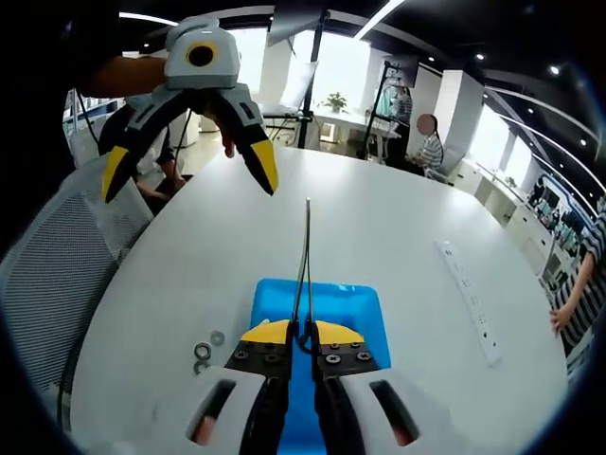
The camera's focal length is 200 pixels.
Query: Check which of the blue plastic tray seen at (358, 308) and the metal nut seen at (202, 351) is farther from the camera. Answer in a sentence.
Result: The blue plastic tray is farther.
